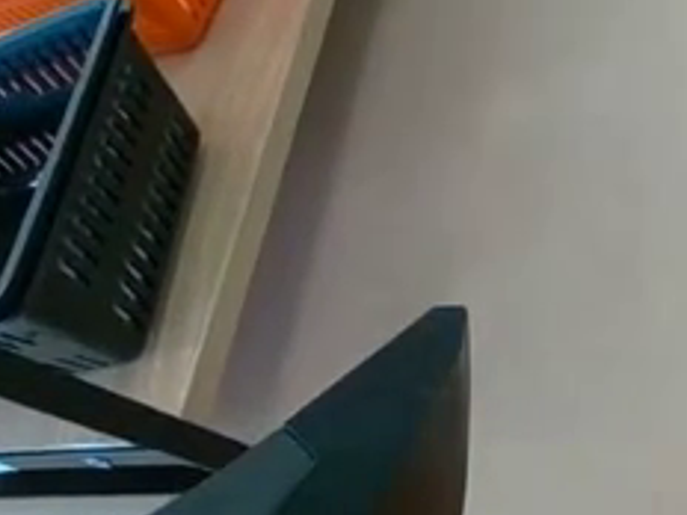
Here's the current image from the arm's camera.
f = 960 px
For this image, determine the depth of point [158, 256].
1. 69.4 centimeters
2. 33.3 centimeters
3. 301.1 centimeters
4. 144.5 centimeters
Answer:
2
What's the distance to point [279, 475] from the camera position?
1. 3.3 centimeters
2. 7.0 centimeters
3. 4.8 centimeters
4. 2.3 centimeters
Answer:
2
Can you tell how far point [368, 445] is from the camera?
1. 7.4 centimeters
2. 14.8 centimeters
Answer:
1
